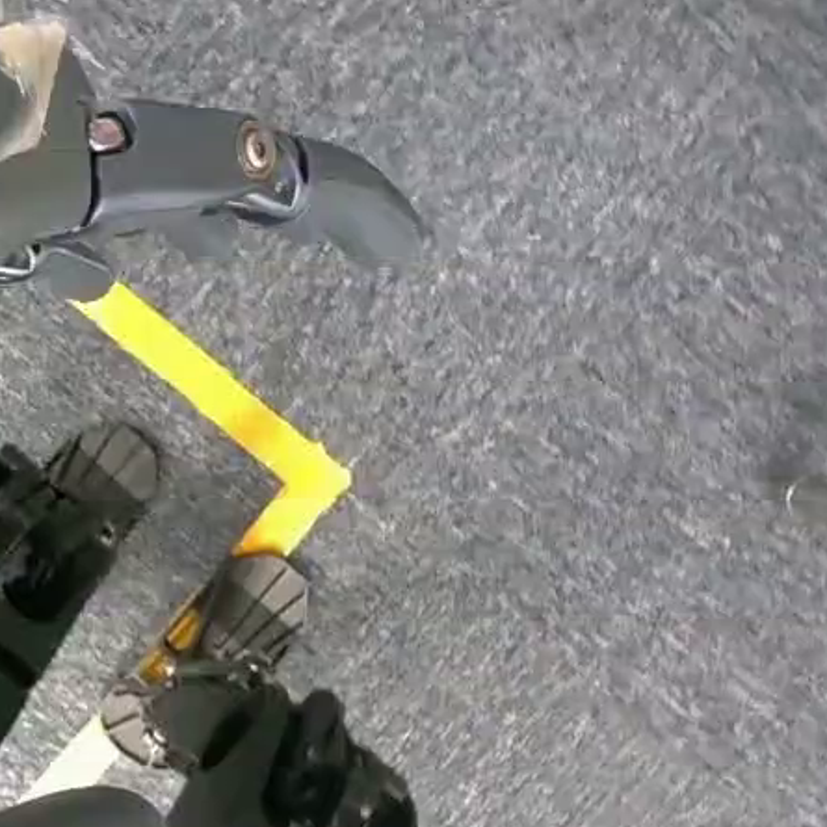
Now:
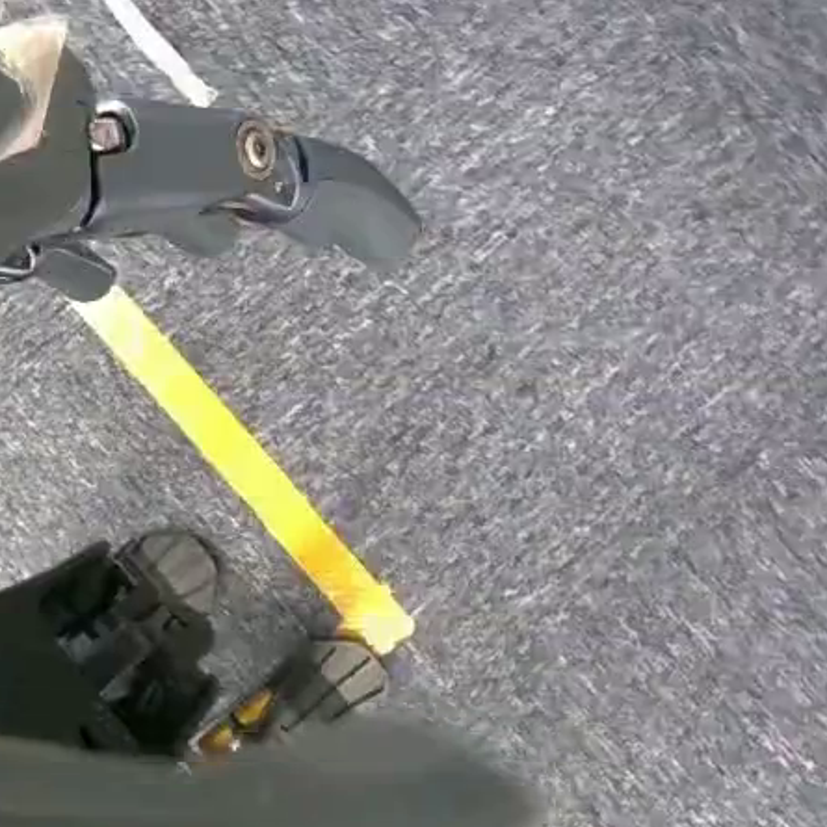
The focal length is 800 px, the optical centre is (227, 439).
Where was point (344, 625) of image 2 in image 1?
[286, 489]
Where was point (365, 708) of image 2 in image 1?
[316, 561]
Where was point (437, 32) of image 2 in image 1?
out of view
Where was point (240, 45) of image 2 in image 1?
out of view
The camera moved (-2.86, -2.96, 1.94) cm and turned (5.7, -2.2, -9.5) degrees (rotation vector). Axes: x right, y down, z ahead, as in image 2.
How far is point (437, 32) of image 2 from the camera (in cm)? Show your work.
Same point in image 1: out of view, so can't triangulate
Depth by eye ≈ 57.1 cm
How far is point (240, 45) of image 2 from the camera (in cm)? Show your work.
Same point in image 1: out of view, so can't triangulate
Depth by eye ≈ 57.9 cm
